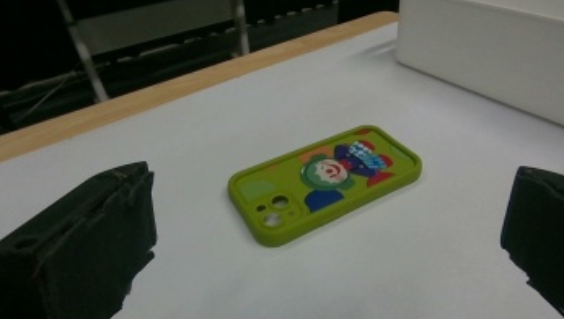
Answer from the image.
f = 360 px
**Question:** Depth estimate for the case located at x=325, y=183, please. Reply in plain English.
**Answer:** In this image, the depth of the case located at x=325, y=183 is roughly 275 mm.

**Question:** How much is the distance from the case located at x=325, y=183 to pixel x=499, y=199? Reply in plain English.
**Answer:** A straight line from the case located at x=325, y=183 to pixel x=499, y=199 would be 135 mm long.

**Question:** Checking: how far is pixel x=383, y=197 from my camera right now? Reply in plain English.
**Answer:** Looking through the camera, pixel x=383, y=197 is about 273 mm away.

